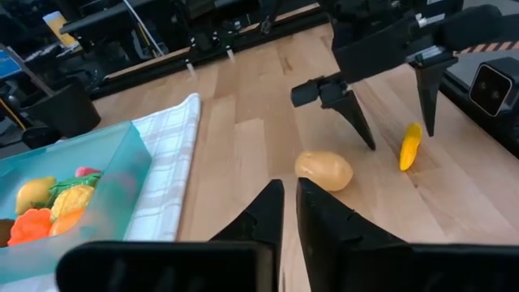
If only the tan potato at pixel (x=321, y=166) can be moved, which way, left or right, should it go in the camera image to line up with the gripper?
left
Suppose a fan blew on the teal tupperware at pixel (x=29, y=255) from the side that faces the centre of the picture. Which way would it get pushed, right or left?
left
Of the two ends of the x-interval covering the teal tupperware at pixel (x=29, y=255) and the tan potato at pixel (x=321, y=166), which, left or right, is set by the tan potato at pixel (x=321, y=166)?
right
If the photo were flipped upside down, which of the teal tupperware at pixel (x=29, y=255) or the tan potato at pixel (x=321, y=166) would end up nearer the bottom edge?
the tan potato
